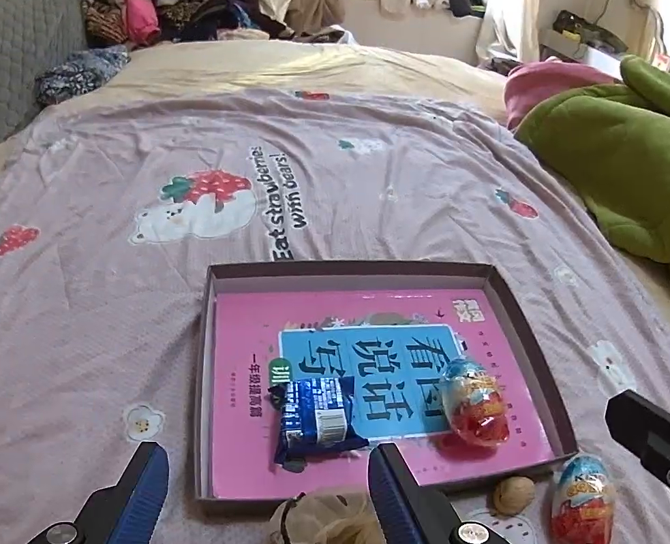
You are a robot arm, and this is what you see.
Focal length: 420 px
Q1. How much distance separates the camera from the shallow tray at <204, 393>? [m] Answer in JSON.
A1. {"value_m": 0.30}

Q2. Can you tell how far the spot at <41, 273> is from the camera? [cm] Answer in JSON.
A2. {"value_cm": 38}

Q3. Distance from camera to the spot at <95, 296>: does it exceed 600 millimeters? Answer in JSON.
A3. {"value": false}

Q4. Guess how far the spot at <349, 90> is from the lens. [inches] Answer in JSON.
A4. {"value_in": 37}

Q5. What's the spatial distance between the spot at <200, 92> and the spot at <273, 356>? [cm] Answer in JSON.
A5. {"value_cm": 75}

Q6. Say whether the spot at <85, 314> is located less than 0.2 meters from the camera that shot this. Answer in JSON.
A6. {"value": false}

